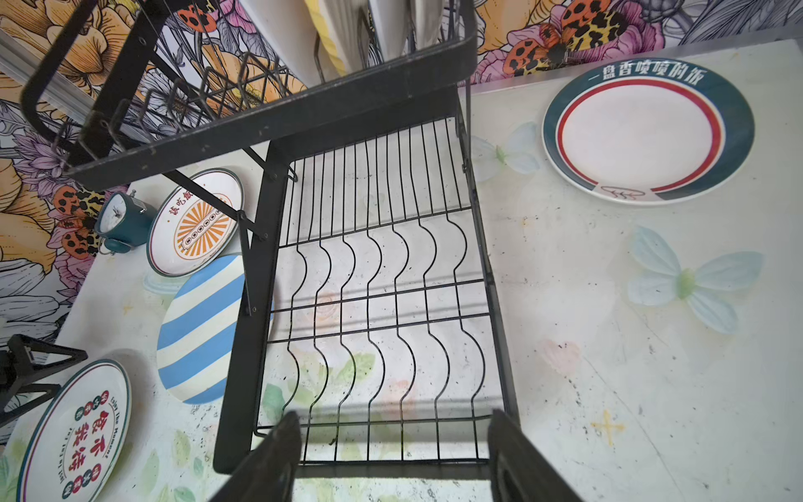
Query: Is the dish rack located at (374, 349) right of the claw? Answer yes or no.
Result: No.
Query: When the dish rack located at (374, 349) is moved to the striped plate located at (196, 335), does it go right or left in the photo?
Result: left
